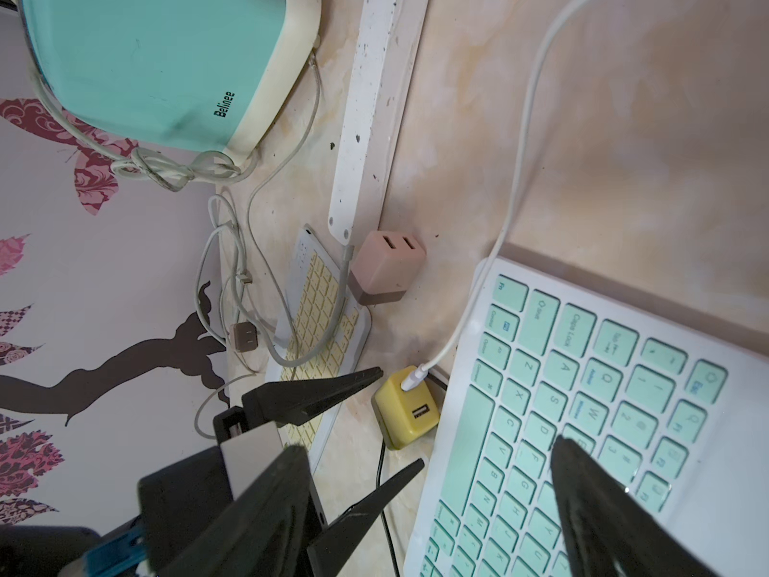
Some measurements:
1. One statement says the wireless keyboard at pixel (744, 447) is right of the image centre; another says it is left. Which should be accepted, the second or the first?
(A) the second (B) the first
(B) the first
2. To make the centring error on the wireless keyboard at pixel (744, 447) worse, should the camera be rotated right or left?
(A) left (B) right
(A) left
